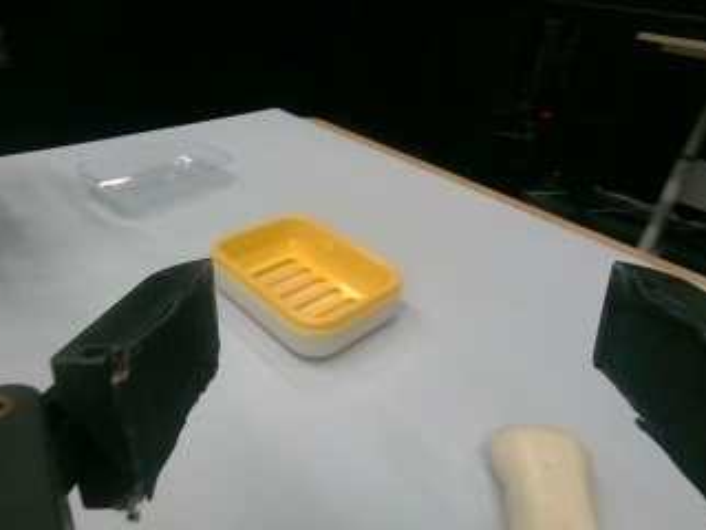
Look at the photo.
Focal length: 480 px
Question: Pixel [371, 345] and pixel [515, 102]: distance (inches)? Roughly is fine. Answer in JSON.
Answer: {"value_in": 62}

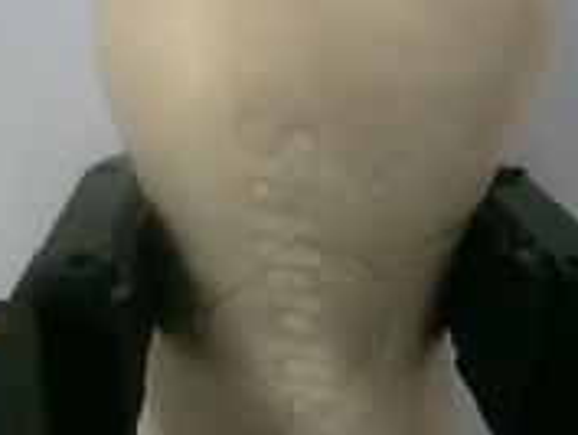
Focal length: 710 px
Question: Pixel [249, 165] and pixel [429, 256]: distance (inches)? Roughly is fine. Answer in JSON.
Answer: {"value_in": 1}

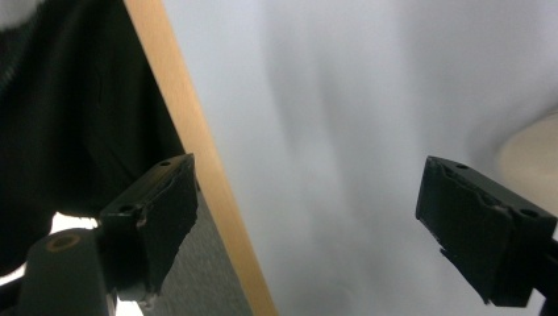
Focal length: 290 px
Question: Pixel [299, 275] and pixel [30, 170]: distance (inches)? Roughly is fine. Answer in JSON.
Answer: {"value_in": 8}

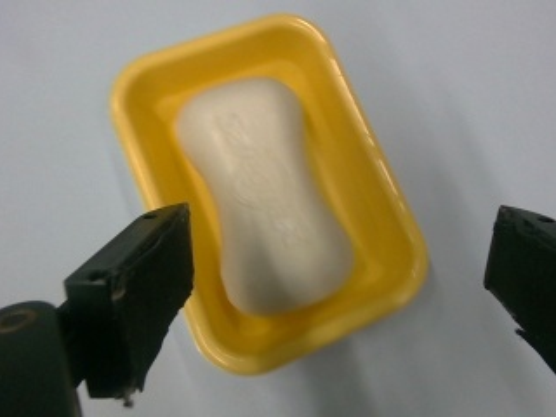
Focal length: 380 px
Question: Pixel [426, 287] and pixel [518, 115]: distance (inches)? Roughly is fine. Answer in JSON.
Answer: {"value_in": 4}

